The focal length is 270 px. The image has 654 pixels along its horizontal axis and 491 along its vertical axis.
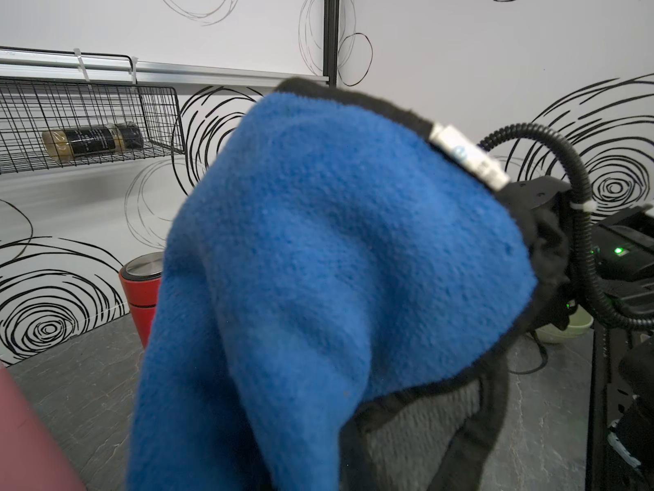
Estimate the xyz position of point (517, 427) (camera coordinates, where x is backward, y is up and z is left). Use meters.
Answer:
(-0.382, -0.231, -0.257)

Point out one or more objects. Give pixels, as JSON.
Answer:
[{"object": "blue cloth", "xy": [328, 276]}]

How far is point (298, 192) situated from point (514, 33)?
704 millimetres

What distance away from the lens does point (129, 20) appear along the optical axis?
45.5cm

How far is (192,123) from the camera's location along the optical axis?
0.581 metres

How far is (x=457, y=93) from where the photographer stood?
2.080 ft

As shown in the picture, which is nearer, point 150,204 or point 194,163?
point 150,204

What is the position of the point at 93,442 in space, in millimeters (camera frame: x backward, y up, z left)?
(-339, -240, 303)

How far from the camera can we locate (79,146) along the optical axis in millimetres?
342

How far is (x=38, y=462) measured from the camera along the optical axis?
0.764ft

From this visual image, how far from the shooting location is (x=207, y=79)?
0.555 meters

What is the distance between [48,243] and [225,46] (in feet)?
1.623

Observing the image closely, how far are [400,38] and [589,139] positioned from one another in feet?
1.455

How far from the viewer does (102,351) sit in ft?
1.527

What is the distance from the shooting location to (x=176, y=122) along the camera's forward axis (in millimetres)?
540

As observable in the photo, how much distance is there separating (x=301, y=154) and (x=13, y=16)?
0.588m

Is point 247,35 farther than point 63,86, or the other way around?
point 247,35

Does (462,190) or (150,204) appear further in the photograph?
(150,204)
